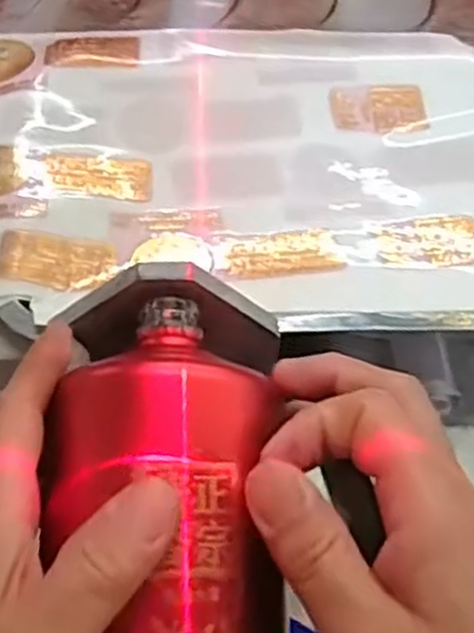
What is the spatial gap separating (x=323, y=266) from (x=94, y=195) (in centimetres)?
12.8

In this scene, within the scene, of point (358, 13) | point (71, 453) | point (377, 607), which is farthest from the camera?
point (358, 13)

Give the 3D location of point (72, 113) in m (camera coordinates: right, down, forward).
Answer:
(-0.097, -0.120, 0.444)

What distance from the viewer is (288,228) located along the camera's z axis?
0.428 meters

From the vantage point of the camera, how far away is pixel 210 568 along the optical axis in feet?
0.814

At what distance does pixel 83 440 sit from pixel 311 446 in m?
0.076

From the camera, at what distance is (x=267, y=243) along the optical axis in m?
0.418

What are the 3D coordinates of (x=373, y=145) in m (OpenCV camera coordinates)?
(0.081, -0.102, 0.459)

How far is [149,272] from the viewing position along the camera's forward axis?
1.004ft

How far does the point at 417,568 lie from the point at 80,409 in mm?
117

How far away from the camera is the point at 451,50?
1.617 ft

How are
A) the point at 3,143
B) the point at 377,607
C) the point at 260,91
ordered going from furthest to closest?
the point at 260,91, the point at 3,143, the point at 377,607

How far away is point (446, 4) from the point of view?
1.925ft

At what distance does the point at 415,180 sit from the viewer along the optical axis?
44.7 cm

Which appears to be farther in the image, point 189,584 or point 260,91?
point 260,91

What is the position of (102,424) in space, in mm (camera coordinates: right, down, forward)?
(-46, 36, 272)

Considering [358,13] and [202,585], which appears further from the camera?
[358,13]

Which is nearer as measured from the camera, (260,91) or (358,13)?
(260,91)

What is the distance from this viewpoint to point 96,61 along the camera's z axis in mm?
466

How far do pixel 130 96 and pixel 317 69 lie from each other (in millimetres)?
121

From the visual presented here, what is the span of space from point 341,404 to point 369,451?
1.7 centimetres

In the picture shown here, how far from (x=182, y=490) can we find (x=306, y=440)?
0.139 ft

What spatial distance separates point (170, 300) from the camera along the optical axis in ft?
1.012
